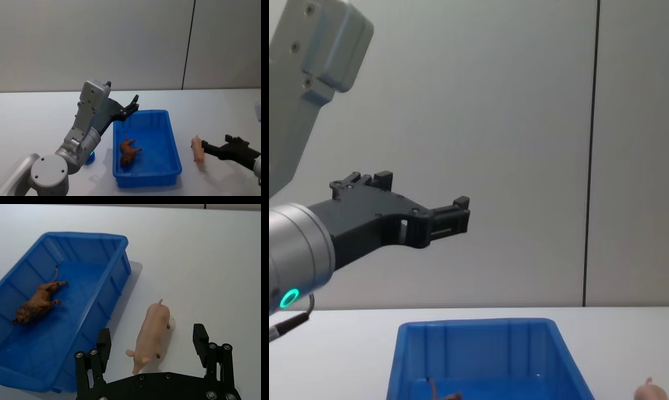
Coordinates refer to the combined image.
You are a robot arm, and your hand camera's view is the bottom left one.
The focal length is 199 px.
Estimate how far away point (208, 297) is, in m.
0.312
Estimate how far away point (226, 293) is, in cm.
31.1
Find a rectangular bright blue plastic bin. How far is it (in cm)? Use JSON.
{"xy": [84, 236], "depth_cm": 35.1}
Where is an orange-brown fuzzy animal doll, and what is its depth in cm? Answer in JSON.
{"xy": [35, 304], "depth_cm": 32.0}
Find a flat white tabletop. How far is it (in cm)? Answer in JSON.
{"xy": [236, 261], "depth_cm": 34.6}
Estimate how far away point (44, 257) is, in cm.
37.8
